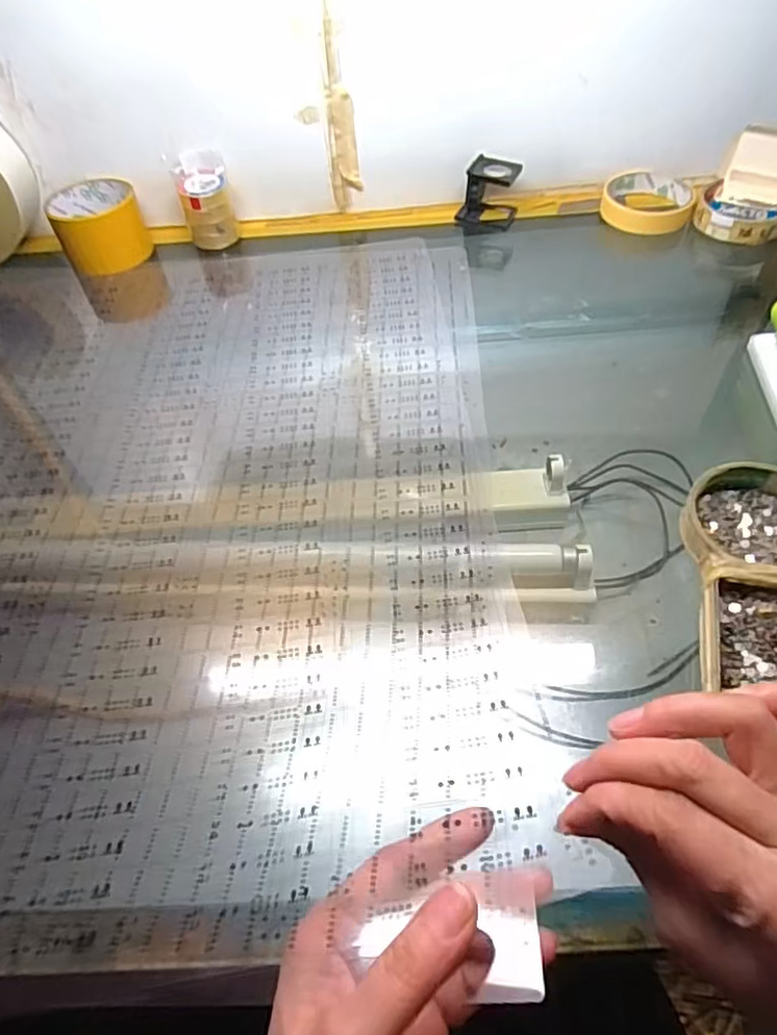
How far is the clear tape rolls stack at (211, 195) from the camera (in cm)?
60.9
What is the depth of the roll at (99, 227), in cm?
58.5
